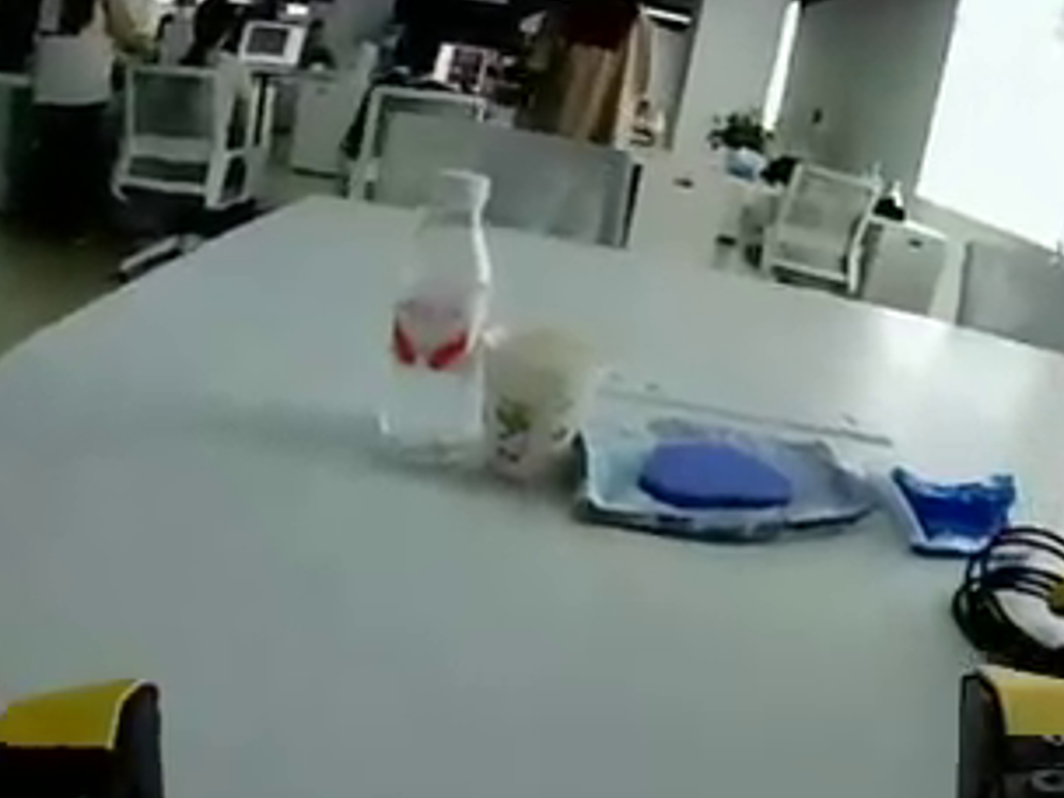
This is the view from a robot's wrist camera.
> Jaw opening for the paper cup at 544,372?
6.0 centimetres
> Along whichever side is longest, how long is the paper cup at 544,372?
9.4 centimetres
